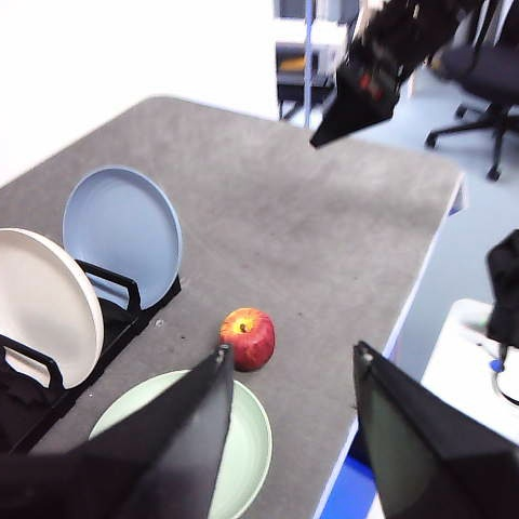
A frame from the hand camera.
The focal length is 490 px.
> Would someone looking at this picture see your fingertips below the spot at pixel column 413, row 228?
Yes.
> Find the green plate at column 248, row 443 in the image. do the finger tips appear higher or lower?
In the image, the finger tips appear higher than the green plate at column 248, row 443.
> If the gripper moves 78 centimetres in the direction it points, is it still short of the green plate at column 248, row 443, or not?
No
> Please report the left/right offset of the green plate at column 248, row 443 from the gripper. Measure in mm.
From here, 50 millimetres to the left.
